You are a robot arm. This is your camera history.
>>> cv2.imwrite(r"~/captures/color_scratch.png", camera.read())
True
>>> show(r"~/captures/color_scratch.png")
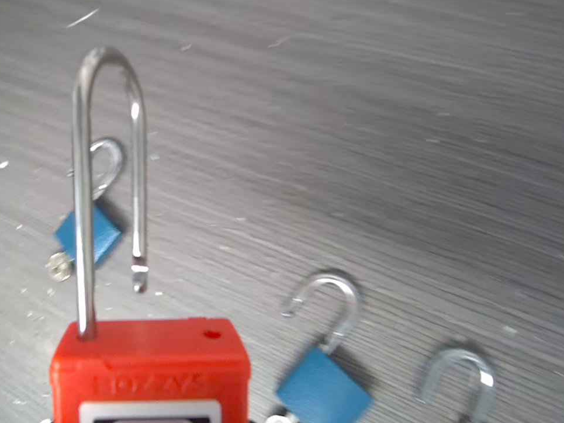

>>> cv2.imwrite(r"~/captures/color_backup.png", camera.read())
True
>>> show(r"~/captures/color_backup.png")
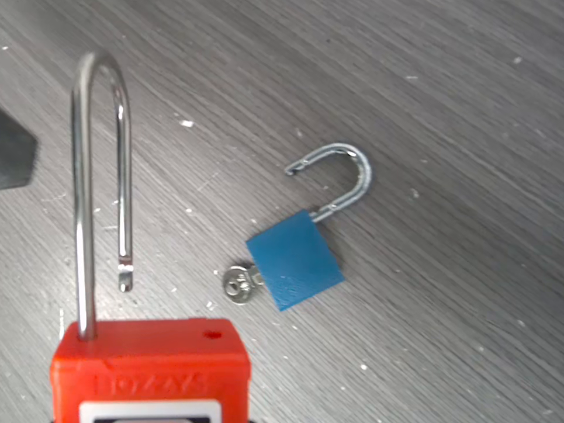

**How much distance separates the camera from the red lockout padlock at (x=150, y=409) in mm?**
69 millimeters

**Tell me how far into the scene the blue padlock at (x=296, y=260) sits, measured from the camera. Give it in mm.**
206 millimeters

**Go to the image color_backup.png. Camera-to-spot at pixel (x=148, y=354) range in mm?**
70 millimeters

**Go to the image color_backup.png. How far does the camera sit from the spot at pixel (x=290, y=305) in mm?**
206 millimeters

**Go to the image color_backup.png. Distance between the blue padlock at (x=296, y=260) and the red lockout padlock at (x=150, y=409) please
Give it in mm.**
141 millimeters

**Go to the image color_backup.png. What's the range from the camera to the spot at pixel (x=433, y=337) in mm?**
219 millimeters

